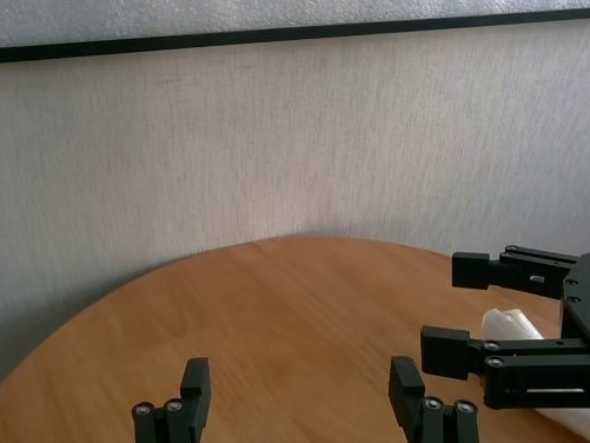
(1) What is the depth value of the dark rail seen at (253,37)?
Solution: 42.8 cm
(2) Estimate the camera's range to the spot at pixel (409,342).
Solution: 43.7 cm
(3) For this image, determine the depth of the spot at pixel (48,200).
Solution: 45.7 cm
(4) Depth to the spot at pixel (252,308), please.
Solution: 47.3 cm
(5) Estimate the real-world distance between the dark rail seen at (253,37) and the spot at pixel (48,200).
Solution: 26.0 cm
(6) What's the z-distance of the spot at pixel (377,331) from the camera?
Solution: 44.8 cm
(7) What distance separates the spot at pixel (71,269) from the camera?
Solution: 50.2 cm
